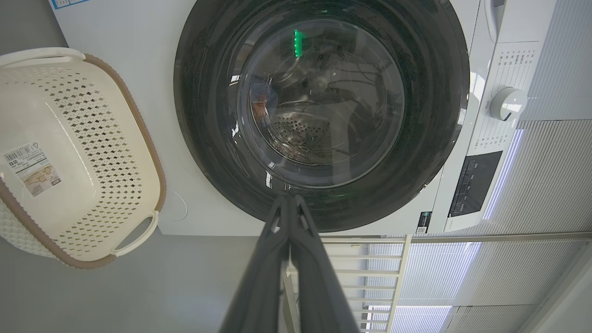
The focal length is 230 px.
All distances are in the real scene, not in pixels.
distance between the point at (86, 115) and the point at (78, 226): 0.19 m
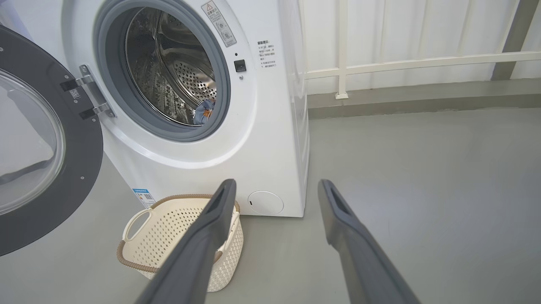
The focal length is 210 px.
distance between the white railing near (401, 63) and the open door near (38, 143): 1.39 m
